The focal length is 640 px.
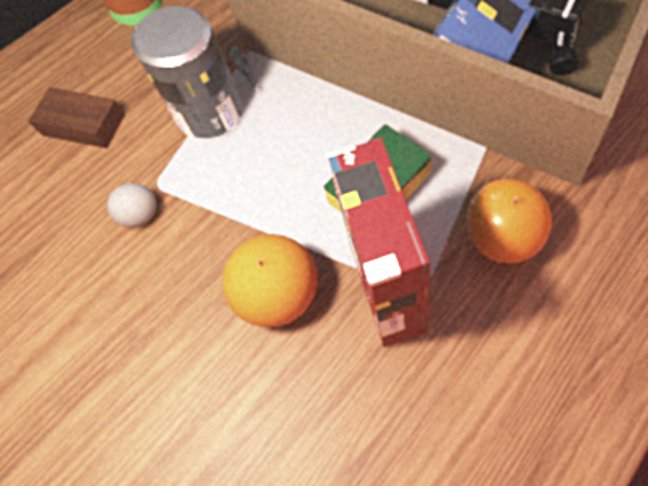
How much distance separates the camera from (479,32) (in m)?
0.560

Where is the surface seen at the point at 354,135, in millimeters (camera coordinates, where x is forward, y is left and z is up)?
(632, -31, 107)

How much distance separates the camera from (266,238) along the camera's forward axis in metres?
0.533

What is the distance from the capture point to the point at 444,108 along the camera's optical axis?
0.587m

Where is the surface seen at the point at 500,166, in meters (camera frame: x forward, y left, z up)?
(0.599, -0.172, 0.074)

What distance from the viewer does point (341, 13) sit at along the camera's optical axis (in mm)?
544

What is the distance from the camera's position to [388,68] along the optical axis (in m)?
0.579

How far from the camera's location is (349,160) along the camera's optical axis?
43.1cm

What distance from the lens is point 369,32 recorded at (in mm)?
547

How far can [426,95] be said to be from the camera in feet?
1.915

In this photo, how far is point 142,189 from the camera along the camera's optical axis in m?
0.602
